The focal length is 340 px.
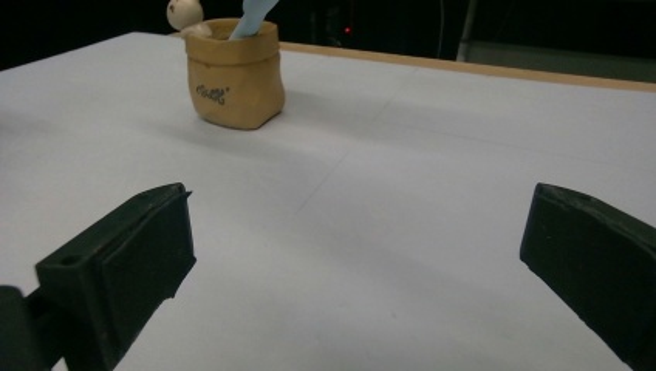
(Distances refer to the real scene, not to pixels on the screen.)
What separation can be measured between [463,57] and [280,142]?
1.513 m

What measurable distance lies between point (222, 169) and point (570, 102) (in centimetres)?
31.5

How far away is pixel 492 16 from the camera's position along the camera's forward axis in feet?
4.766

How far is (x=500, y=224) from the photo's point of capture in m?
0.189

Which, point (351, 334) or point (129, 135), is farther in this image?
point (129, 135)

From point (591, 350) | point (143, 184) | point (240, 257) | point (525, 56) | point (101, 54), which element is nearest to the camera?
point (591, 350)

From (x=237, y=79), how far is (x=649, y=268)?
260mm

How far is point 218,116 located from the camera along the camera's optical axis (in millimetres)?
289

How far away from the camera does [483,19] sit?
1468 mm

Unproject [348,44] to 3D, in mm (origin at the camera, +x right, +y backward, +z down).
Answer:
(123, -1928, -811)

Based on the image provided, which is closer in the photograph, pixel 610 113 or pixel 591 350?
pixel 591 350

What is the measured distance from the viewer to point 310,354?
137 millimetres

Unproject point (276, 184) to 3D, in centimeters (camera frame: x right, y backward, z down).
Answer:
(-3.5, -22.9, 0.0)

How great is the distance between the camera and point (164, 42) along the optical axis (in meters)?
0.540

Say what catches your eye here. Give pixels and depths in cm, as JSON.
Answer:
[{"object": "cup", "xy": [234, 73], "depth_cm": 26.0}]

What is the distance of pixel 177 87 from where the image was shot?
0.381m

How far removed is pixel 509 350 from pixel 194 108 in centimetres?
31.8

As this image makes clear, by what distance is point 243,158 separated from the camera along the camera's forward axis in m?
0.257
